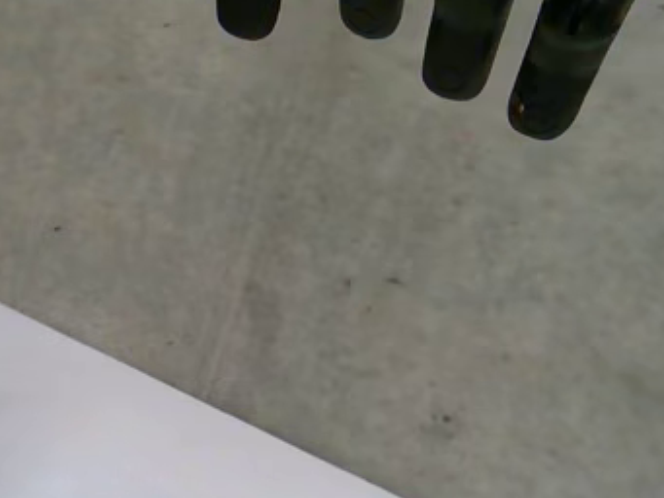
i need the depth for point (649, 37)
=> It's roughly 22.3 in from the lens.
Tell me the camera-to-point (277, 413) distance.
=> About 26.6 in.
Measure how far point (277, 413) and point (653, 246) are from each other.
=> It's about 12.8 in.
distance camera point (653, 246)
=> Looks like 22.4 in.
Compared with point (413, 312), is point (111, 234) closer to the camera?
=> Nope.
